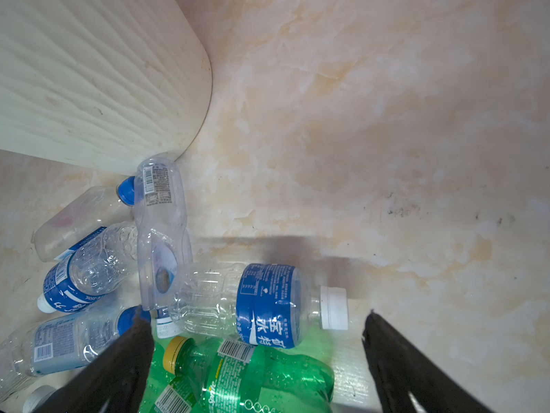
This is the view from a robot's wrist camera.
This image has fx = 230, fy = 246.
camera range gap the spot at (224, 62) over the spot at (227, 391): 11.0 centimeters
the white-capped bottle at (259, 303) compared to the spot at (435, 179), nearer: The white-capped bottle at (259, 303)
line length the white-capped bottle at (259, 303) to the spot at (243, 303): 1.4 centimeters
z offset the spot at (213, 140) from the spot at (243, 303): 9.6 centimeters
line length the spot at (435, 179) to the spot at (227, 391): 24.8 centimeters
the spot at (223, 290) ↔ the spot at (224, 62) distance: 26.9 centimeters
the spot at (213, 140) ↔ the spot at (430, 165) distance: 23.7 centimeters
the spot at (223, 290) distance from viewpoint: 20.4 centimeters
